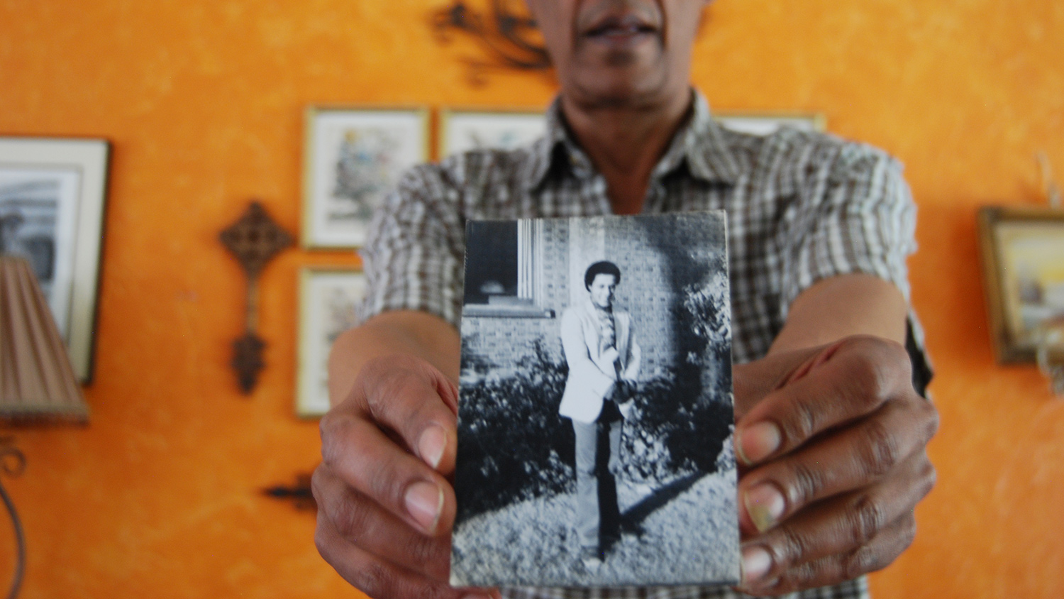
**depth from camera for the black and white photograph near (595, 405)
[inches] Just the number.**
9.6

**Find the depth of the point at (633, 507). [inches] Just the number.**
9.5

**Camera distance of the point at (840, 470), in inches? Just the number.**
9.9

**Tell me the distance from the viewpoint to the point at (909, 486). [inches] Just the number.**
10.7

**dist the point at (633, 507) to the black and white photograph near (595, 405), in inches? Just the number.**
1.3

